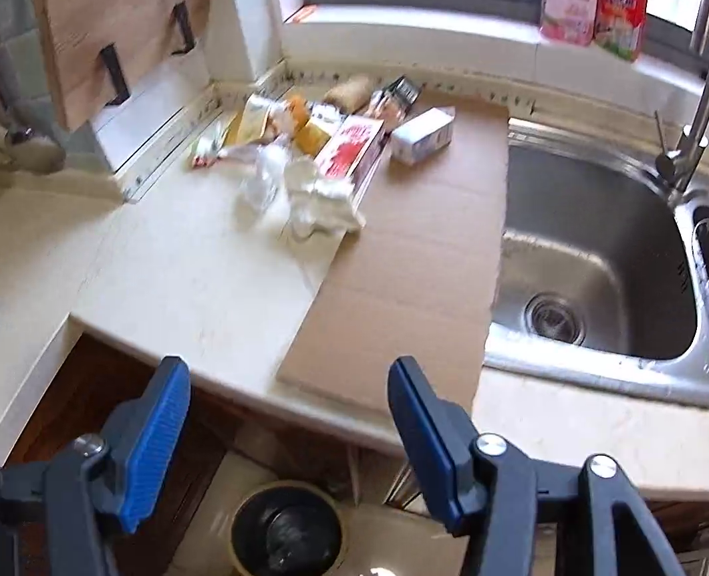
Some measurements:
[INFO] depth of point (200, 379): 14 inches.
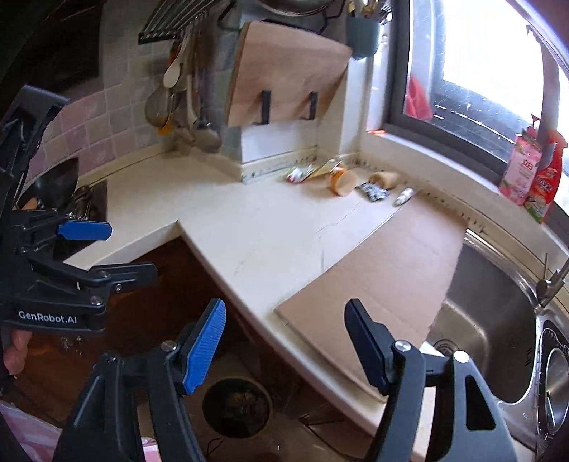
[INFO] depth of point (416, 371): 2 inches.
